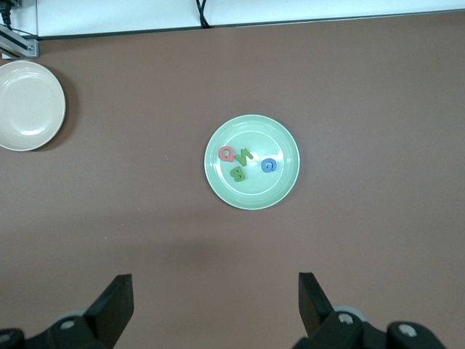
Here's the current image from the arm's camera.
the mint green plate @ (265, 182) forward separation from the fingertips along the approach axis	43.8 centimeters
